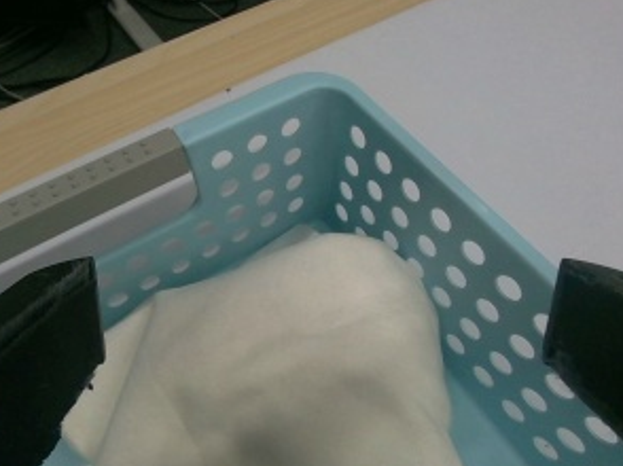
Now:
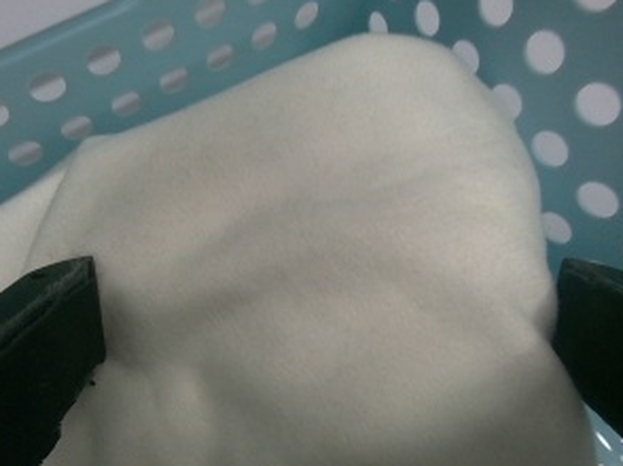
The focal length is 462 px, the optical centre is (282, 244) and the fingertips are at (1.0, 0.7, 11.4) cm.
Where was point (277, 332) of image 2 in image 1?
[279, 413]
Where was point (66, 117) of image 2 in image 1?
[145, 277]
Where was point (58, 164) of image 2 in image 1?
[136, 306]
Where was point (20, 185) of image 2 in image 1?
[112, 321]
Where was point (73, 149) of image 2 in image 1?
[148, 296]
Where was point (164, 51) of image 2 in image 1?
[205, 236]
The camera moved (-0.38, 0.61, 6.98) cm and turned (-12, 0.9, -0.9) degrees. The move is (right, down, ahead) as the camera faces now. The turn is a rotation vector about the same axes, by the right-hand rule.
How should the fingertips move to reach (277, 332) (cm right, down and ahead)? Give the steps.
Match in image 1: (279, 413)
Lens distortion: small
With the camera's turn undone = (279, 413) rotated by (12, -0.9, 0.9) degrees = (270, 310)
Disparity in y = 310 - 332 = -22 px
Pixels from centre = 310 - 244 = 66 px
Depth = (focal length · move down - pixels from centre · move ahead) / disparity = (462 · 0.61 - 66 · 6.98) / (-22) = (281.82 - 460.68) / (-22) = -178.86 / (-22) = 8.1 cm
Right of the camera = (x - centre x) · depth / focal length = (277 - 282) · 8.1 / 462 = -0.1 cm
Down from the camera = (y - centre y) · depth / focal length = (332 - 244) · 8.1 / 462 = 1.5 cm
Offset = (right, down, depth) - fingertips = (-0.1, 1.5, 8.1) - (1.0, 0.7, 11.4) = (-1.1, 0.8, -3.3) cm
Would the fingertips close on that exact spot? maybe
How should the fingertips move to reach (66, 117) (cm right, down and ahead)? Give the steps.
Match in image 1: (145, 277)
Lens distortion: small
With the camera's turn undone = (145, 277) rotated by (12, -0.9, 0.9) degrees = (136, 177)
Disparity in x = 136 - 66 = 70 px
Pixels from centre = 136 - 282 = -146 px
Depth = (focal length · move right - pixels from centre · move ahead) / disparity = (462 · (-0.38) - (-146) · 6.98) / 70 = (-175.56 - (-1019.08)) / 70 = 843.52 / 70 = 12.1 cm
Right of the camera = (x - centre x) · depth / focal length = (66 - 282) · 12.1 / 462 = -5.7 cm
Down from the camera = (y - centre y) · depth / focal length = (117 - 244) · 12.1 / 462 = -3.3 cm
Offset = (right, down, depth) - fingertips = (-5.7, -3.3, 12.1) - (1.0, 0.7, 11.4) = (-6.7, -4.0, 0.7) cm
Would the fingertips close on that exact spot? no
